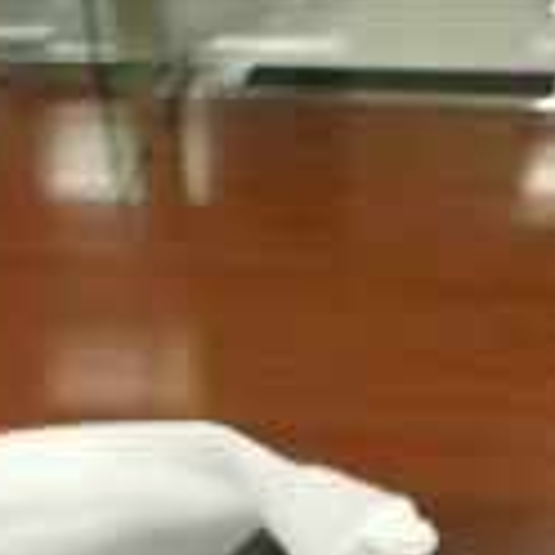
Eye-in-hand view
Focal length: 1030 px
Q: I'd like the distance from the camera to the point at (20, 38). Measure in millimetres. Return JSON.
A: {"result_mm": 1538}
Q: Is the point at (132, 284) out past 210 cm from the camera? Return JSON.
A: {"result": false}
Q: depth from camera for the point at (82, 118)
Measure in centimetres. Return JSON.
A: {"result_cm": 144.6}
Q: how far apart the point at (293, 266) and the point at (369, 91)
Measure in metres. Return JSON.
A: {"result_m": 0.399}
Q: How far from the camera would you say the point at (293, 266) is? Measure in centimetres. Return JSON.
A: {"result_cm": 115.3}
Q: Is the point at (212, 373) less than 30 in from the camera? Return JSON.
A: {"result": false}
